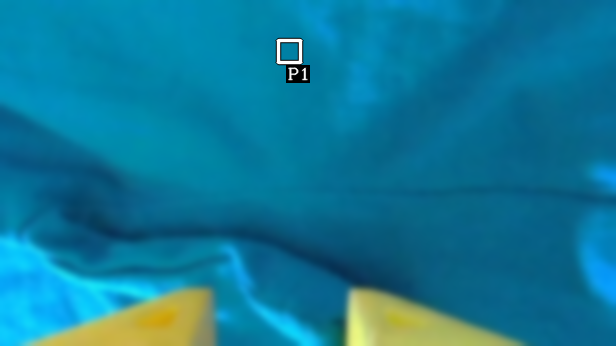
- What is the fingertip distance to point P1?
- Around 48 mm to point P1.
